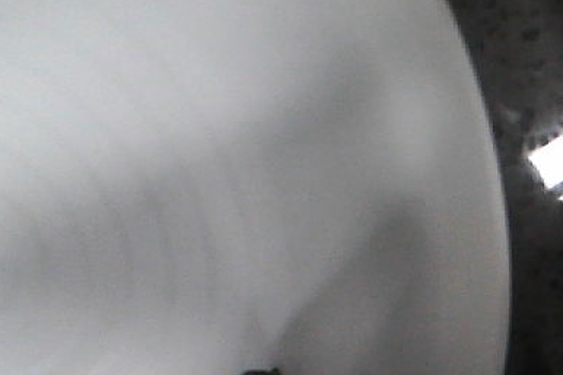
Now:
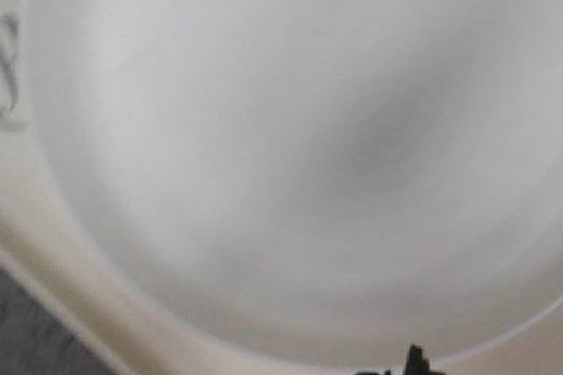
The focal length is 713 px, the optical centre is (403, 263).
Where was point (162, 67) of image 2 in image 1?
out of view
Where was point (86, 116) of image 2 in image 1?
out of view
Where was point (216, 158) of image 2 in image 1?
out of view
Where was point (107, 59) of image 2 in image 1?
out of view
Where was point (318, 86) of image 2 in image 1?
out of view
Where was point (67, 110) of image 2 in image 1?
out of view
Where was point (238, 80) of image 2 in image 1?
out of view
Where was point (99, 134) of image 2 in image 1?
out of view
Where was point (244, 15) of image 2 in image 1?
out of view
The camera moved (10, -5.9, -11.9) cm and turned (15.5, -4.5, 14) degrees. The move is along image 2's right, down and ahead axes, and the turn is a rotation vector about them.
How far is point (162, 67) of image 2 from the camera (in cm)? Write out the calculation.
In image 1: out of view, so can't triangulate
Depth by eye: about 22.2 cm
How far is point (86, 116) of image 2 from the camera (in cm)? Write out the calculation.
In image 1: out of view, so can't triangulate
Depth by eye: about 21.8 cm
